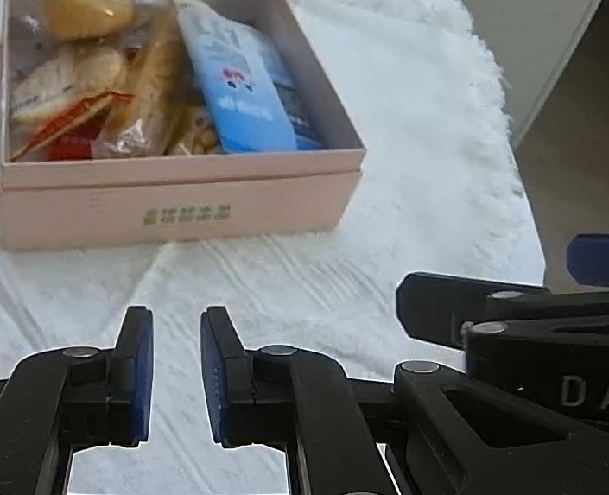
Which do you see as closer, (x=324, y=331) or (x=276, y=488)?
(x=276, y=488)

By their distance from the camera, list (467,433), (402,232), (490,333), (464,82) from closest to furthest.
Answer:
(467,433)
(490,333)
(402,232)
(464,82)

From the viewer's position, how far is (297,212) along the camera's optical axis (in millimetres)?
383

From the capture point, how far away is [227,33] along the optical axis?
1.318ft

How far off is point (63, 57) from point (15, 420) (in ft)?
1.19

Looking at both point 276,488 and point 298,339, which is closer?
point 276,488

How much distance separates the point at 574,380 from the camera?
0.367 feet

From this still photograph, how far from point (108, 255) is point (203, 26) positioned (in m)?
0.16

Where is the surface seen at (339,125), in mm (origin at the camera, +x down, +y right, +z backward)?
(-73, 22, -389)

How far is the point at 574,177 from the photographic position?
178.8 centimetres

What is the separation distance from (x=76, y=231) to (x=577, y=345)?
284 millimetres

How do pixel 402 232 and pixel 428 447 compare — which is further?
pixel 402 232

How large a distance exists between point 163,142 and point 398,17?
1.050ft

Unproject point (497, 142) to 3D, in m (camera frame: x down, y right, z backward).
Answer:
(-0.081, 0.161, -0.509)

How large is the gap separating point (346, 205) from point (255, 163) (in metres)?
0.08

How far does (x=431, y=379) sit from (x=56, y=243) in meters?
0.28

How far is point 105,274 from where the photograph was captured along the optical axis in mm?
344

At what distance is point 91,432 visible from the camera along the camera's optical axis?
93 mm

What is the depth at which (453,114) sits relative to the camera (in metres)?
0.52

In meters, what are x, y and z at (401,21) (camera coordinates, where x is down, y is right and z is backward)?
(-0.209, 0.097, -0.581)

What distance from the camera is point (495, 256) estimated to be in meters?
0.43

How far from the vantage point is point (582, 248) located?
231 millimetres

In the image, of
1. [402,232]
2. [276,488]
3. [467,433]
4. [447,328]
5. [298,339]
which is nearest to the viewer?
[467,433]
